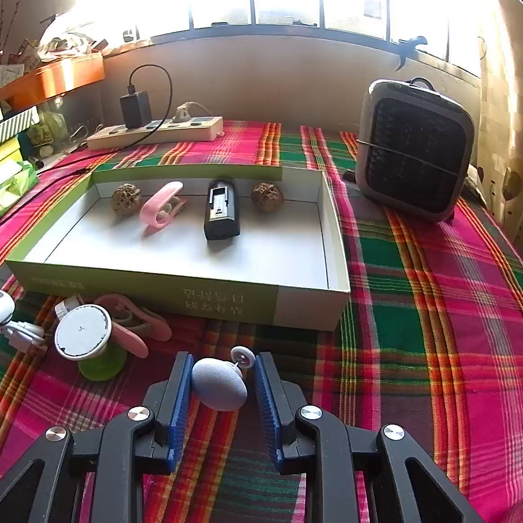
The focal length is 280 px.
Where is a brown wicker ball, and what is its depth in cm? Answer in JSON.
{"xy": [266, 196], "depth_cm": 22.1}
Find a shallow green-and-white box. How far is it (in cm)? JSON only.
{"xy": [281, 274], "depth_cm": 18.8}
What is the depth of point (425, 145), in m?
0.173
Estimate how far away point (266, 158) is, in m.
0.333
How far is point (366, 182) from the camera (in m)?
0.238
